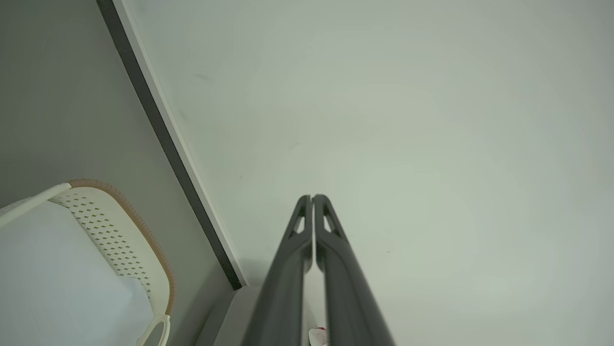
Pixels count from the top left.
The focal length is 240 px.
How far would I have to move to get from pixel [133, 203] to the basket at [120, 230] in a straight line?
roughly 18.0 centimetres
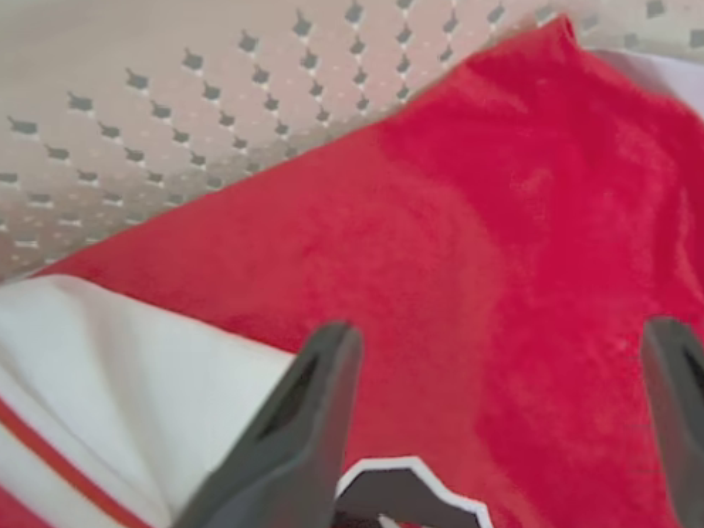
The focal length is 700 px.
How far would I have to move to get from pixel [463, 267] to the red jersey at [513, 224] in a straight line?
roughly 1.8 centimetres
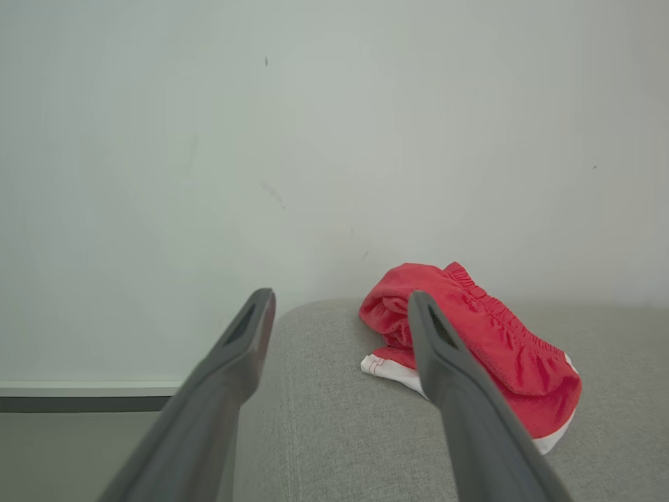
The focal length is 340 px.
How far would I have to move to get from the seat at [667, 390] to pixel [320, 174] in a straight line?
roughly 47.6 centimetres
